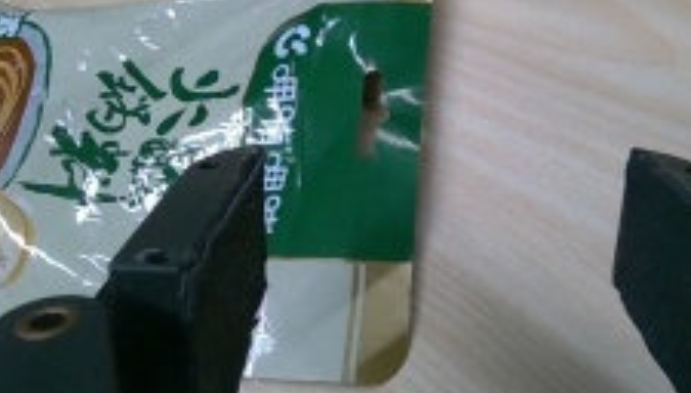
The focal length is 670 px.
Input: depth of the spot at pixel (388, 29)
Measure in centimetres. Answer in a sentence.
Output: Along the camera's viewing axis, the spot at pixel (388, 29) is 17.9 centimetres out.
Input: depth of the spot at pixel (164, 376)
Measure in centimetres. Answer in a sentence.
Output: Along the camera's viewing axis, the spot at pixel (164, 376) is 7.1 centimetres out.
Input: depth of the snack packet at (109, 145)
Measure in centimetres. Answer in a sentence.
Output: Along the camera's viewing axis, the snack packet at (109, 145) is 19.4 centimetres out.
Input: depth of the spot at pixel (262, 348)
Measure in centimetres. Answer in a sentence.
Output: Along the camera's viewing axis, the spot at pixel (262, 348) is 15.9 centimetres out.
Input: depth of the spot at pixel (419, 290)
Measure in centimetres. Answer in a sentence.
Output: Along the camera's viewing axis, the spot at pixel (419, 290) is 15.6 centimetres out.
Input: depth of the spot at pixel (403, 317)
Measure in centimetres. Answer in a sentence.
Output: Along the camera's viewing axis, the spot at pixel (403, 317) is 15.2 centimetres out.
